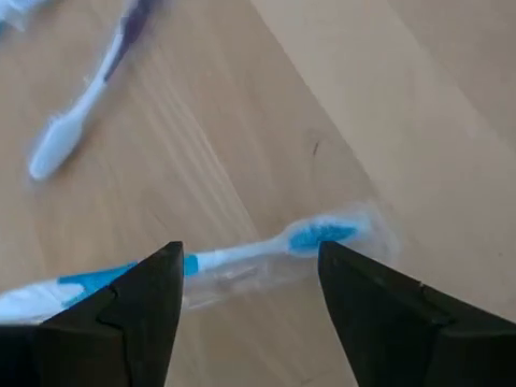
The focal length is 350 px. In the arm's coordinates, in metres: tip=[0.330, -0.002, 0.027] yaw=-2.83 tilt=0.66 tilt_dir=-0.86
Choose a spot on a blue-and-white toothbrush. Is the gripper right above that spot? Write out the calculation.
Blue-and-white toothbrush: pixel (240, 253)
Where the gripper would land: (264, 258)
Gap right in the picture ≈ -0.010 m
Gap up in the picture ≈ 0.003 m
Picture right, in the arm's axes = (cos(yaw), sin(yaw)) = (cos(-2.83), sin(-2.83)) = (-0.952, -0.307)
Picture up, in the arm's axes = (-sin(yaw), cos(yaw)) = (0.307, -0.952)
Move = gap right × picture right + gap up × picture up = -0.010 × (-0.952, -0.307) + 0.003 × (0.307, -0.952) = (0.010, 0.000) m
New position = tip + move = (0.330, -0.002) + (0.010, 0.000) = (0.340, -0.002) m
Length of the move = √(0.010² + 0.000²) = 0.010 m
Lined up (within 0.02 m)? 0.010 < 0.02, so yes
